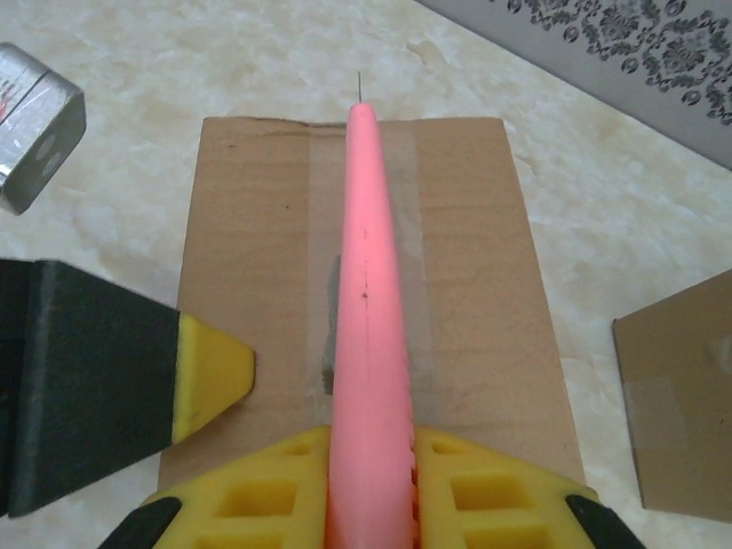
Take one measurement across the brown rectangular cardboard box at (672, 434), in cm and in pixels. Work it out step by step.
Physical size ~ 13.3 cm
Edges: (672, 296), (672, 511)
Apparent size = 511 - 296 = 215 px
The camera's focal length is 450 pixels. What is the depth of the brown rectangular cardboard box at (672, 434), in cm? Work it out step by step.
Distance = focal length * physical size / apparent size = 450 * 13.3 / 215 = 27.8 cm
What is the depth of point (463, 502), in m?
0.073
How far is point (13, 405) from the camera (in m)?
0.101
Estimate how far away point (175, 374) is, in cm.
12.0
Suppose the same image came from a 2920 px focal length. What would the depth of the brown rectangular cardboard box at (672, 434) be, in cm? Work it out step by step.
Distance = focal length * physical size / apparent size = 2920 * 13.3 / 215 = 180.6 cm
